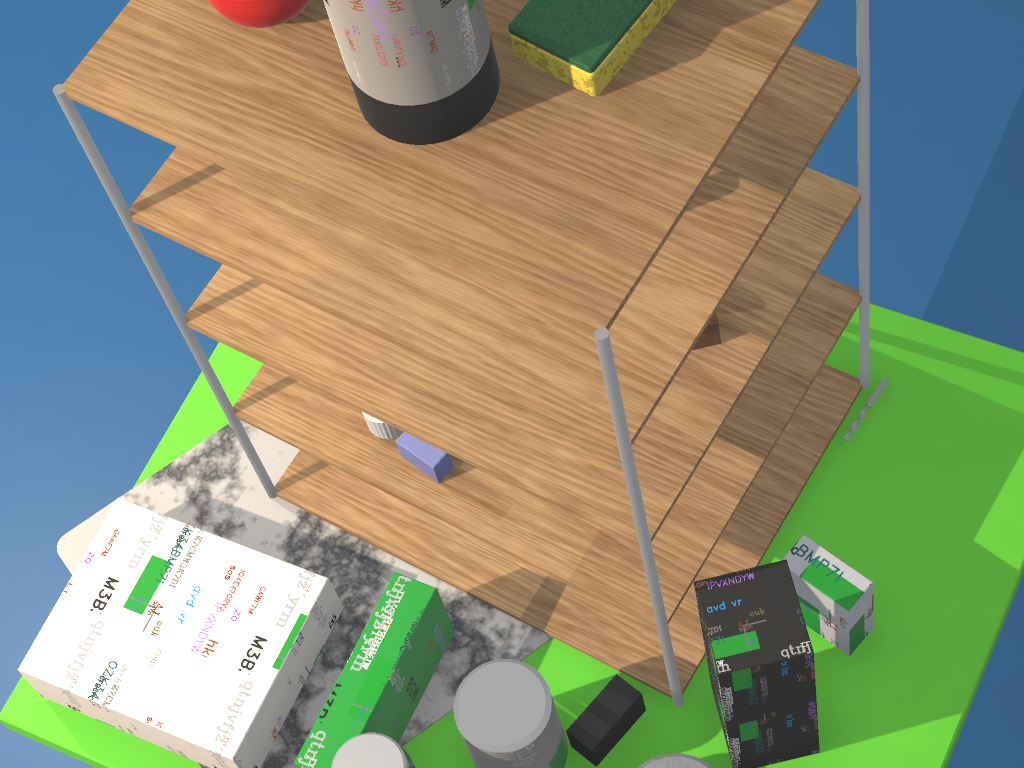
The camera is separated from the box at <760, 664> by 1.54 m.
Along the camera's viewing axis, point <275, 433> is 1.74 m out.
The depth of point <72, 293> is 3.00 m.
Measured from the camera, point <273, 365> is 1.61 m away.
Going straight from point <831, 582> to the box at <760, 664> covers 0.17 m.
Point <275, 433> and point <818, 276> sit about 0.44 m from each other.
